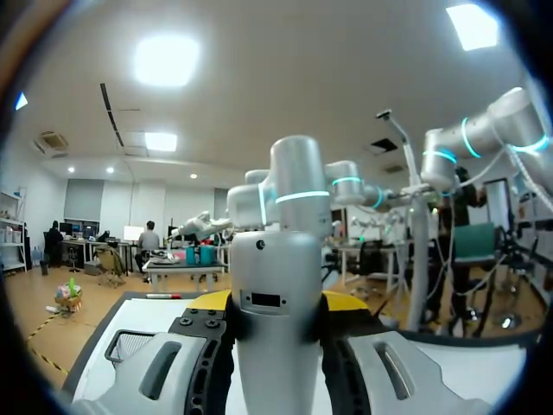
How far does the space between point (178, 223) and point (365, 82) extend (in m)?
4.851

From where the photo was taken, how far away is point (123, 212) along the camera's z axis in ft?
11.465

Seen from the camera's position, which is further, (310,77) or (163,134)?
(163,134)

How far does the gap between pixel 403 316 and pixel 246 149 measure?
11.871 ft

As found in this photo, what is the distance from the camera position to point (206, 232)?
5.137ft

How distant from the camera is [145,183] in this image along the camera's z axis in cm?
386.4

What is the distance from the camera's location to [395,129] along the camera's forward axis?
2.541 feet

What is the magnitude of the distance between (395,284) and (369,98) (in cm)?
289.1

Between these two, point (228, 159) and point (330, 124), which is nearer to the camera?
point (330, 124)

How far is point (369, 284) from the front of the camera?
2.912m

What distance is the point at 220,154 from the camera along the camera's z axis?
11.222 ft

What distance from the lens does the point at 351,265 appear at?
10.329 ft

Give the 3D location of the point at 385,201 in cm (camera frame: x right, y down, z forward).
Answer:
(55.2, -6.8, 85.3)

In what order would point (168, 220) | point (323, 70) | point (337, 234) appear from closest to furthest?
point (323, 70) → point (168, 220) → point (337, 234)

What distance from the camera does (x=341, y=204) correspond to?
751 millimetres

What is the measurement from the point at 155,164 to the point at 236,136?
6.785 feet

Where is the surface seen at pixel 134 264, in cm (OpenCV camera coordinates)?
(-374.0, 127.9, 343.3)
